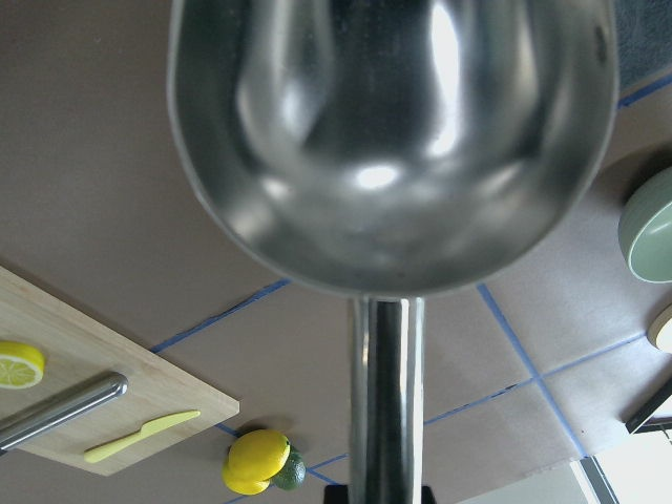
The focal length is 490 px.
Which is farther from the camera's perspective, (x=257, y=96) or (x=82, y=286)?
(x=82, y=286)

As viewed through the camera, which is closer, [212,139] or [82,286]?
[212,139]

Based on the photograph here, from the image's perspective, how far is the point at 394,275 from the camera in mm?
119

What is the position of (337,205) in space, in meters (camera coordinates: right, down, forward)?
(0.000, -0.012, 0.127)

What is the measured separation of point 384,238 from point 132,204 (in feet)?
1.078

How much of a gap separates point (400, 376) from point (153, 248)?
14.47 inches

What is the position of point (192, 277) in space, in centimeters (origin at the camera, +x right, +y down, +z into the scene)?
(-13.8, 2.6, 46.4)

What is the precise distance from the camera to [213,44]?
0.434 feet

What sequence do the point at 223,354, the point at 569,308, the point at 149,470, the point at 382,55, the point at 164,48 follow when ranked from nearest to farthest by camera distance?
the point at 382,55 → the point at 164,48 → the point at 223,354 → the point at 569,308 → the point at 149,470

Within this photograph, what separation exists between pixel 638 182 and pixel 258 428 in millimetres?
555

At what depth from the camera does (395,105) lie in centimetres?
13.0

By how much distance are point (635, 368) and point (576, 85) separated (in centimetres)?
74.3

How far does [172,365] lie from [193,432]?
0.137 meters

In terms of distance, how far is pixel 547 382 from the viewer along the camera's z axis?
2.361ft

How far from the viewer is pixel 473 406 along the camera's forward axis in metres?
0.738

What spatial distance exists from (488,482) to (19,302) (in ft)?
2.992

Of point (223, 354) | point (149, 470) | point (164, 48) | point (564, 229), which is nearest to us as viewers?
point (164, 48)

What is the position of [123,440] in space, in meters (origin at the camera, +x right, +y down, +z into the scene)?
(-0.270, 0.240, 0.611)

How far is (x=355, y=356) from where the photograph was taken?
0.116m

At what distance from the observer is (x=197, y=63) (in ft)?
0.435

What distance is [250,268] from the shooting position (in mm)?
467

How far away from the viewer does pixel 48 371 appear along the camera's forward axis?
502mm

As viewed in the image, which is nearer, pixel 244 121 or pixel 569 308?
pixel 244 121
